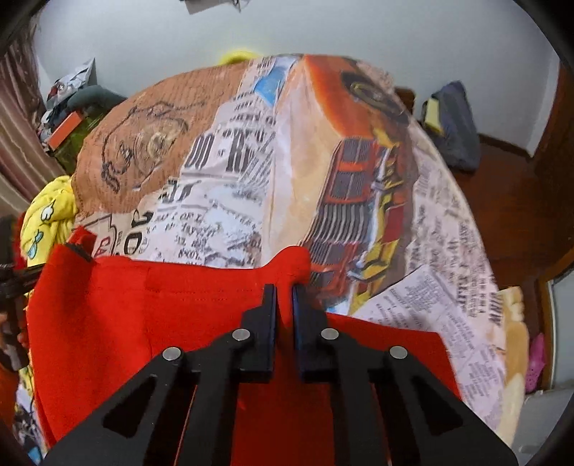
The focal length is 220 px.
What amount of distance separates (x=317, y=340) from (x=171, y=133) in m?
0.438

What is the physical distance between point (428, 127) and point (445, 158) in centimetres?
18.3

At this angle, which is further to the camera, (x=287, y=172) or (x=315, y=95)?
(x=315, y=95)

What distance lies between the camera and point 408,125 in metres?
0.298

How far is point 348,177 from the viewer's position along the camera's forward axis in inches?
9.79

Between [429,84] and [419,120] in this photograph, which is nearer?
[429,84]

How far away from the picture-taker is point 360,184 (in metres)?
0.241

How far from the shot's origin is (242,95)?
0.979ft

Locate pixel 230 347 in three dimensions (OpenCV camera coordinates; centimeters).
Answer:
(-1.8, 3.9, 7.0)

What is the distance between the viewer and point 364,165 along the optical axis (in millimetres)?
253

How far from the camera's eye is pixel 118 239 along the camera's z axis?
34.8cm

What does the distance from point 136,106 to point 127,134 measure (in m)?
0.094

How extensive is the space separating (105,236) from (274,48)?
1100 mm

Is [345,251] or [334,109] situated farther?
[334,109]

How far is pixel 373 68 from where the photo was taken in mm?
381

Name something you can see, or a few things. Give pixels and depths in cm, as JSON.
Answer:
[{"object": "printed bedspread", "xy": [251, 179], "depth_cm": 25.8}]

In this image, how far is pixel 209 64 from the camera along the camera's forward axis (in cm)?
89.9

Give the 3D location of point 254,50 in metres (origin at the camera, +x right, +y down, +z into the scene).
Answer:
(-0.129, -0.953, 0.826)
